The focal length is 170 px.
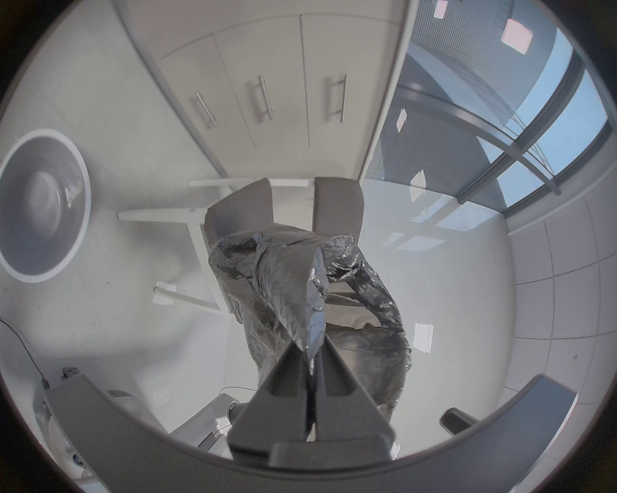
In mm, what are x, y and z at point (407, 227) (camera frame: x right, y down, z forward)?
(841, -168, 1282)

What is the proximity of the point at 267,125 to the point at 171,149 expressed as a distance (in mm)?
423

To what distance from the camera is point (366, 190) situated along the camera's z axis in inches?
54.03

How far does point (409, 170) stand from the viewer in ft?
3.747

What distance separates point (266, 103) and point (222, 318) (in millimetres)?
1283

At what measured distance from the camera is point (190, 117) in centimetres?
43.7

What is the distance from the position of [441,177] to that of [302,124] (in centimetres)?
129.7

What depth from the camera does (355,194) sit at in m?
0.583

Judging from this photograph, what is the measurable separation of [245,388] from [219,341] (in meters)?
0.468

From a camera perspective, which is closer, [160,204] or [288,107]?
[288,107]

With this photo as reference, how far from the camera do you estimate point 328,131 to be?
1.590 ft

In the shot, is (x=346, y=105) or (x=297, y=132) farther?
(x=297, y=132)

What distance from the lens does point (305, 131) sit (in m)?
0.498

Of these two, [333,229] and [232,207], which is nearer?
[232,207]

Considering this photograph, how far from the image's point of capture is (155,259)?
1.713ft

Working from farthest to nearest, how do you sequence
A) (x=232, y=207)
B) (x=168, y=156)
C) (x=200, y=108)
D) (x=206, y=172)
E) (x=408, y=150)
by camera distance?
(x=408, y=150) > (x=206, y=172) > (x=168, y=156) > (x=200, y=108) > (x=232, y=207)

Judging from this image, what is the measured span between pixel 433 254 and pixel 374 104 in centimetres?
129.4

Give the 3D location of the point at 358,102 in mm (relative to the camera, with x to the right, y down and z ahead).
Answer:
(139, -410, 366)

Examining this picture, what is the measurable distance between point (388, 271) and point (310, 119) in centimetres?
113.3

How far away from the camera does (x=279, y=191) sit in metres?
0.908

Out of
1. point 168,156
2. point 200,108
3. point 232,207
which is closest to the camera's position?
point 232,207

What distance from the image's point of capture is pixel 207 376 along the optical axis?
852mm

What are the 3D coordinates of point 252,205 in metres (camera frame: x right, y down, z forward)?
(-0.160, -0.116, 0.444)
